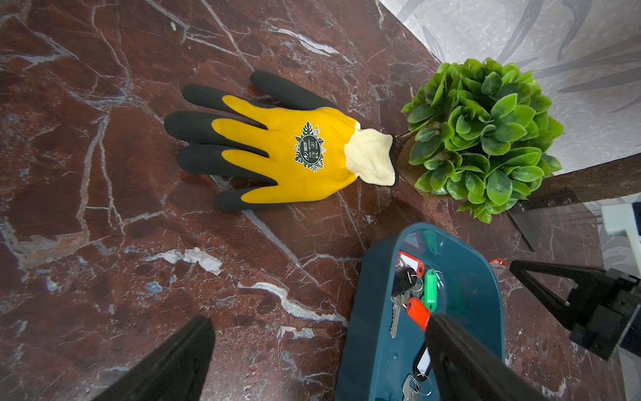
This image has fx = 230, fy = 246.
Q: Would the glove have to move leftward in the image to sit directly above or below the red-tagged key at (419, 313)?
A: no
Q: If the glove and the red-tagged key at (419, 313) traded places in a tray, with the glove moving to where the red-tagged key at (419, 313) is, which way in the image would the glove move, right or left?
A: right
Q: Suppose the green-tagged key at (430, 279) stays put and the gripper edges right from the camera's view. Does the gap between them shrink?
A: yes
